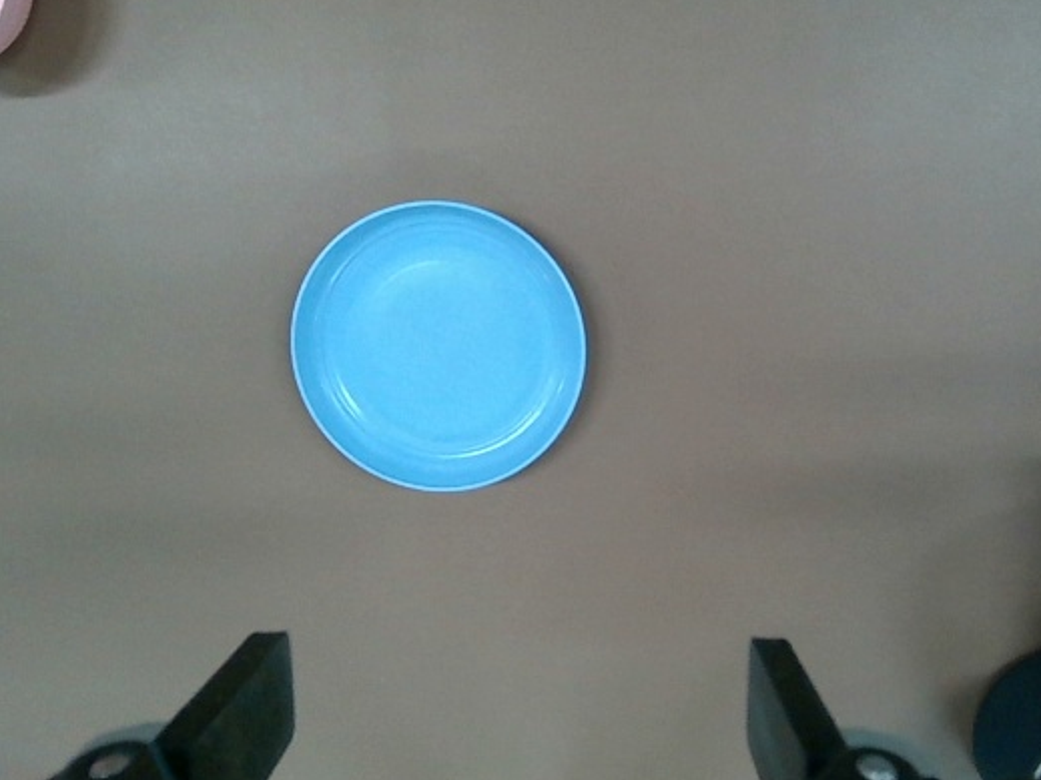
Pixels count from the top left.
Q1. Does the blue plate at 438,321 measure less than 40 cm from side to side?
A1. Yes

